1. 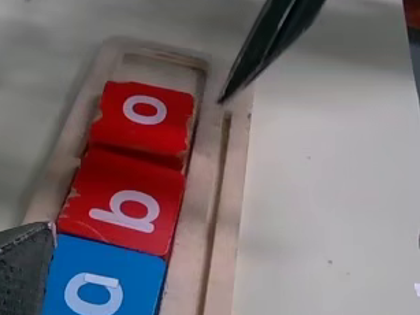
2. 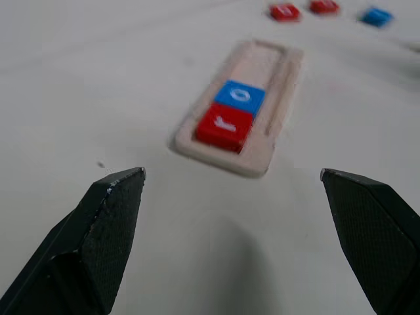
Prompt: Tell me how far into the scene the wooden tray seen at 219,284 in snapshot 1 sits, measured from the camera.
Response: 13.9 cm

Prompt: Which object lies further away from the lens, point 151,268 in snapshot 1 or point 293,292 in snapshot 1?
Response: point 293,292 in snapshot 1

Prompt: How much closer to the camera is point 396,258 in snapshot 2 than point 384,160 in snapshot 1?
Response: 14.4 cm

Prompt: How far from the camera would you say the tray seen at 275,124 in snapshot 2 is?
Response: 17.4 cm

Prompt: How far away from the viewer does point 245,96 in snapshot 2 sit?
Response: 17.7 cm

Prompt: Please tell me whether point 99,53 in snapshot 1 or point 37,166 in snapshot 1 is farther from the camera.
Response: point 99,53 in snapshot 1

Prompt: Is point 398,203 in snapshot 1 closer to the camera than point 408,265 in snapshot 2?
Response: nope

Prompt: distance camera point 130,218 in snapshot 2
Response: 8.7 cm

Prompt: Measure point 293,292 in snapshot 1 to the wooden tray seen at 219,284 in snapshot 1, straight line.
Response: 2.7 cm

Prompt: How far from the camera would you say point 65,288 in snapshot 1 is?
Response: 12.2 cm

